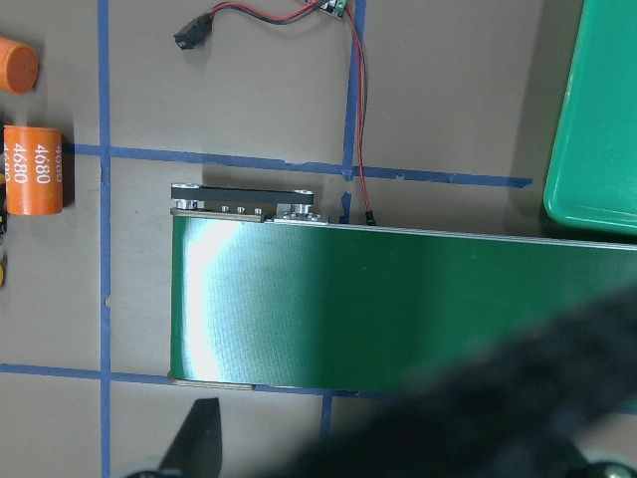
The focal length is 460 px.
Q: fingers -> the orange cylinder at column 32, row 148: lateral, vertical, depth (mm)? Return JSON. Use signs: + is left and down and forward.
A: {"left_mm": 273, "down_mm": -110, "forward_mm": 263}
